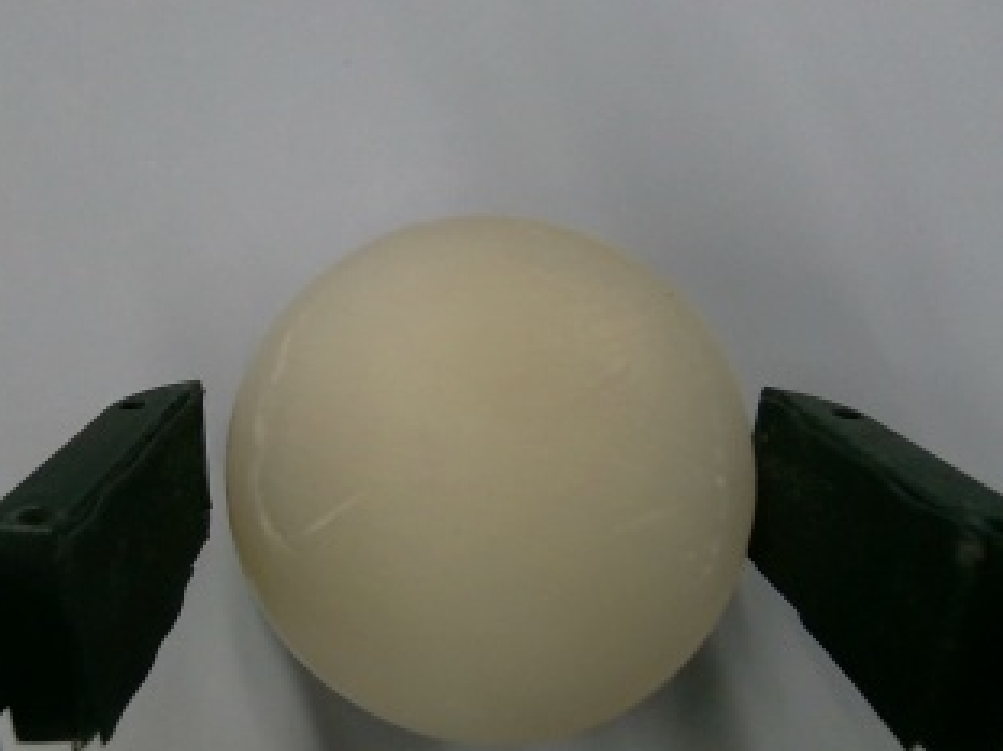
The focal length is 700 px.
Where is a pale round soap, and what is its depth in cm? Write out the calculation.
Pixel: (488, 456)
Edges: (231, 454), (751, 506)
Apparent span = sqrt((751 - 231)^2 + (506 - 454)^2) = 523 px
Actual span: about 6.2 cm
Distance from the camera = focal length * actual span / apparent span = 700 * 6.2 / 523 = 8.3 cm
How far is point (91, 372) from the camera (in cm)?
12.1
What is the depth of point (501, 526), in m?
0.078
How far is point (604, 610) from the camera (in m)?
0.077
